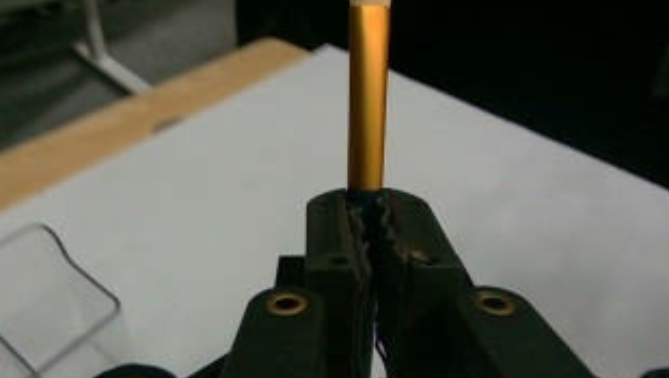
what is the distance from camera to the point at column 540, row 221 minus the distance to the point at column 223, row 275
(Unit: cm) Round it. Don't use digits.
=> Nine centimetres
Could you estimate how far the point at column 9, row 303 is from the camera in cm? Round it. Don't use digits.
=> Twenty-two centimetres
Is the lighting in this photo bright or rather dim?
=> Rather dim
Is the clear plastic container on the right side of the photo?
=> No, it is at the left edge.
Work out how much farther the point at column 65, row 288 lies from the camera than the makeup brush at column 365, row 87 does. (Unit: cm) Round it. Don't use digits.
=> Fifteen centimetres
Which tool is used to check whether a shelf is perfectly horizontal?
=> A spirit level
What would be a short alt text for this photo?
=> Black gripper jaws holding a gold-coloured stick
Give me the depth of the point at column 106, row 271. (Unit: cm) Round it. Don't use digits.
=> Thirty-two centimetres
